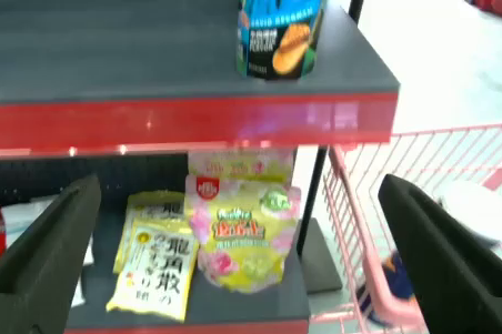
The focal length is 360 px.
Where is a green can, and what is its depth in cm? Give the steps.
Location: (278, 39)
Edge pixels: (238, 39), (317, 39)
Span in pixels = 317 - 238 = 79 px
Physical span: about 5.9 cm
Distance = focal length * physical span / span in pixels = 360 * 5.9 / 79 = 26.9 cm
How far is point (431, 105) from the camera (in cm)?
199.3
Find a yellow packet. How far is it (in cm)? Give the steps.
Location: (153, 266)
Edge pixels: (125, 262), (191, 274)
Span in pixels = sqrt((191 - 125)^2 + (274 - 262)^2) = 67 px
Physical span: about 11.8 cm
Distance = focal length * physical span / span in pixels = 360 * 11.8 / 67 = 63.4 cm
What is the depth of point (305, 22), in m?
0.254
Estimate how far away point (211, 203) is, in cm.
55.0
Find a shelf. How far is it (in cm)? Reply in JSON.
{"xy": [122, 117], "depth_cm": 28.1}
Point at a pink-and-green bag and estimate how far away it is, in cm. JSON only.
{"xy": [244, 228], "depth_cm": 55.2}
